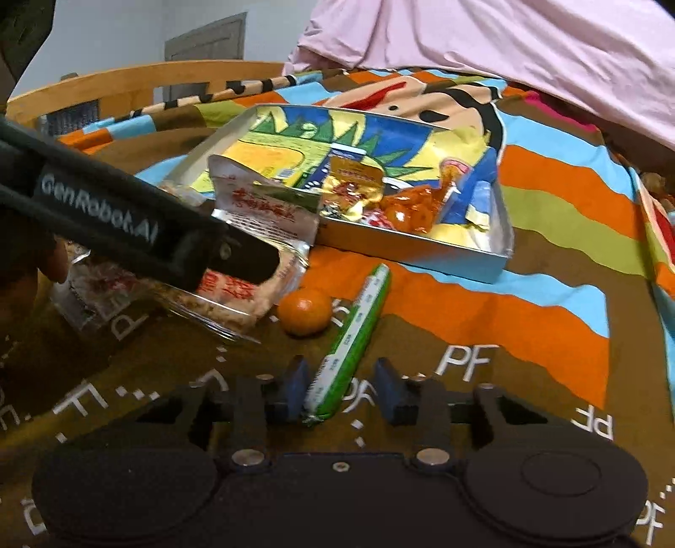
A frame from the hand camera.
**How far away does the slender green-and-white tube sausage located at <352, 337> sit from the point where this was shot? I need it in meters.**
approx. 0.175 m

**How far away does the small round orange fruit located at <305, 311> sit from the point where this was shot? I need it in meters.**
approx. 0.182 m

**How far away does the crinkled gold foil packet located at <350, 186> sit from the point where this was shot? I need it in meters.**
approx. 0.300 m

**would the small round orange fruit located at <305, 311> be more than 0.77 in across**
yes

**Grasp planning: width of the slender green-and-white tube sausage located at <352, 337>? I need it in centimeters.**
approx. 1.7 cm

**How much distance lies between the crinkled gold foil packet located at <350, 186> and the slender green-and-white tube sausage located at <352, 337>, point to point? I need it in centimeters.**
approx. 18.0 cm

